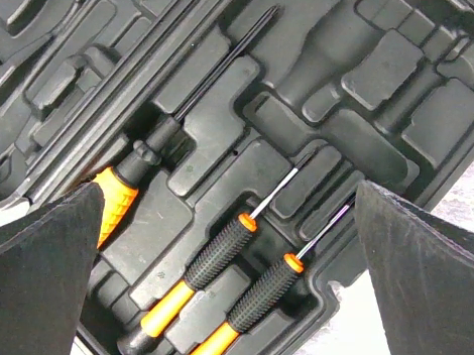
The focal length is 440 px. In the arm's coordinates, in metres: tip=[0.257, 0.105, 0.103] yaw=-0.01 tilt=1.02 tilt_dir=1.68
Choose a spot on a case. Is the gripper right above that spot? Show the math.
Case: at (72, 13)
Going straight down, the gripper lands at: (256, 193)
Gap right in the picture ≈ -0.114 m
Gap up in the picture ≈ 0.109 m
Picture right, in the arm's axes = (cos(yaw), sin(yaw)) = (cos(-0.01), sin(-0.01)) = (1.000, -0.010)
Picture up, in the arm's axes = (-sin(yaw), cos(yaw)) = (0.010, 1.000)
Move = gap right × picture right + gap up × picture up = -0.114 × (1.000, -0.010) + 0.109 × (0.010, 1.000) = (-0.113, 0.110) m
New position = tip + move = (0.257, 0.105) + (-0.113, 0.110) = (0.144, 0.215) m
Distance to move = √((-0.113)² + 0.110²) = 0.158 m
Lined up (within 0.02 m)? 0.158 ≥ 0.02, so no
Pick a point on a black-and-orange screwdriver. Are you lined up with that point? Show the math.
Black-and-orange screwdriver: at (220, 250)
Going straight down, the gripper lands at: (256, 193)
Gap right in the picture ≈ -0.019 m
Gap up in the picture ≈ -0.028 m
Picture right, in the arm's axes = (cos(yaw), sin(yaw)) = (cos(-0.01), sin(-0.01)) = (1.000, -0.010)
Picture up, in the arm's axes = (-sin(yaw), cos(yaw)) = (0.010, 1.000)
Move = gap right × picture right + gap up × picture up = -0.019 × (1.000, -0.010) + (-0.028) × (0.010, 1.000) = (-0.019, -0.028) m
New position = tip + move = (0.257, 0.105) + (-0.019, -0.028) = (0.238, 0.077) m
Distance to move = √((-0.019)² + (-0.028)²) = 0.034 m
Lined up (within 0.02 m)? 0.034 ≥ 0.02, so no
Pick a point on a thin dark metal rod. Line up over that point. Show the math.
Thin dark metal rod: at (256, 29)
Going straight down, the gripper lands at: (256, 193)
Gap right in the picture ≈ 0.000 m
Gap up in the picture ≈ 0.085 m
Picture right, in the arm's axes = (cos(yaw), sin(yaw)) = (cos(-0.01), sin(-0.01)) = (1.000, -0.010)
Picture up, in the arm's axes = (-sin(yaw), cos(yaw)) = (0.010, 1.000)
Move = gap right × picture right + gap up × picture up = 0.000 × (1.000, -0.010) + 0.085 × (0.010, 1.000) = (0.001, 0.085) m
New position = tip + move = (0.257, 0.105) + (0.001, 0.085) = (0.258, 0.190) m
Distance to move = √(0.001² + 0.085²) = 0.085 m
Lined up before moving (within 0.02 m)? 0.085 ≥ 0.02, so no
